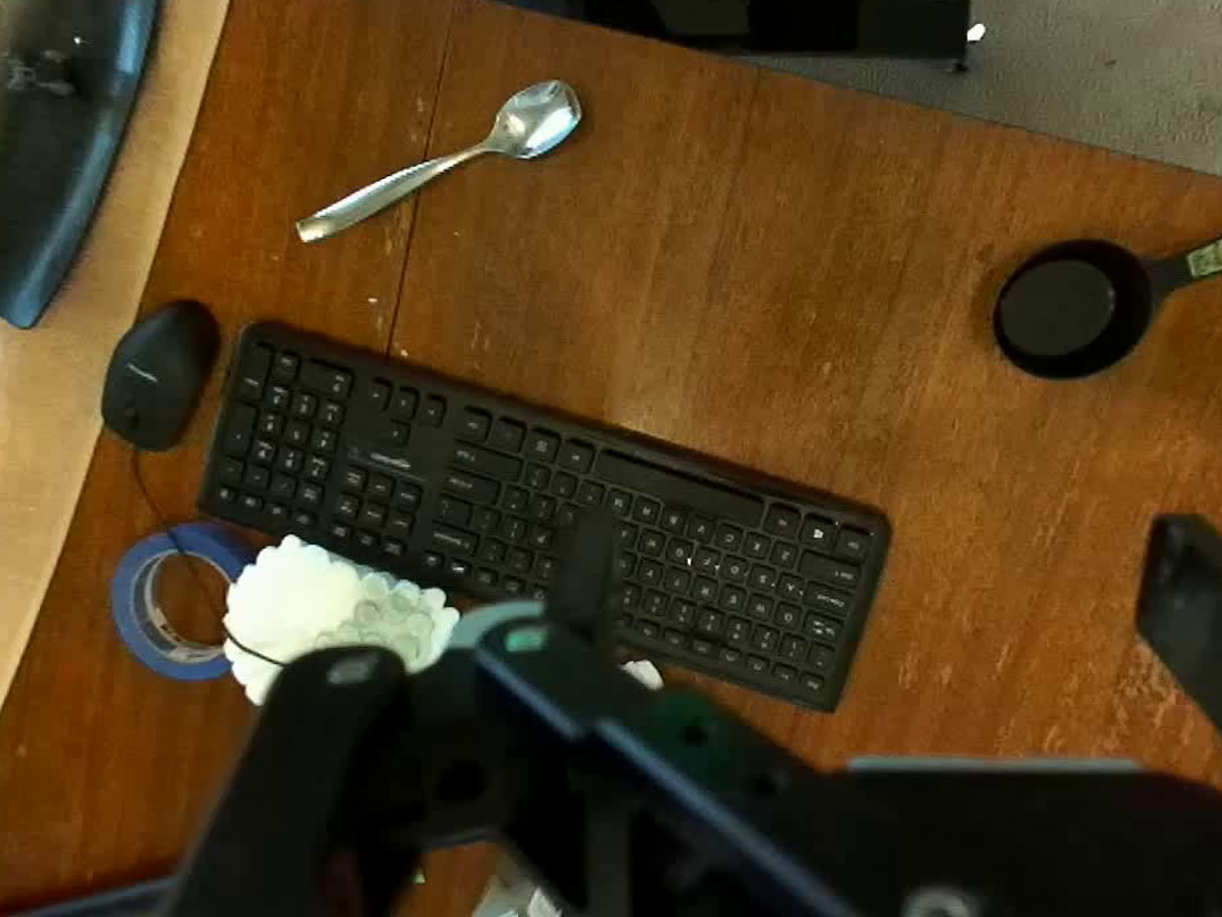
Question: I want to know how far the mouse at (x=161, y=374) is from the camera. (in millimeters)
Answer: Approx. 642 millimeters.

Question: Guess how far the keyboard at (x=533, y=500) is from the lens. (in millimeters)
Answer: Approx. 643 millimeters.

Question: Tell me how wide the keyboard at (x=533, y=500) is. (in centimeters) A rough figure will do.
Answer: Approx. 13 centimeters.

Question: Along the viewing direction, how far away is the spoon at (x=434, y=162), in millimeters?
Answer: Approx. 624 millimeters.

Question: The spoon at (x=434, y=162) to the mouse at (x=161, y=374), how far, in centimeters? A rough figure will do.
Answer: Approx. 23 centimeters.

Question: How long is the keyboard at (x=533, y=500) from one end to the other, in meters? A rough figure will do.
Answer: Approx. 0.45 meters.

